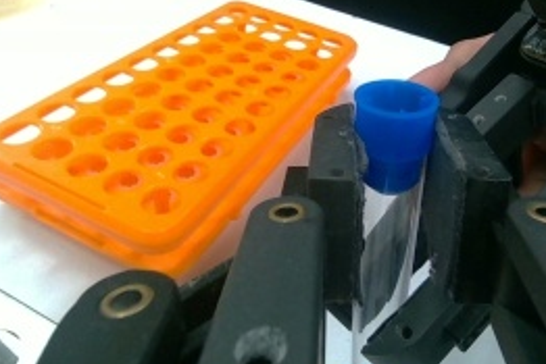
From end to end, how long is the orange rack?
22.5cm

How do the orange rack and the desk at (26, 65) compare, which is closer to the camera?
the orange rack

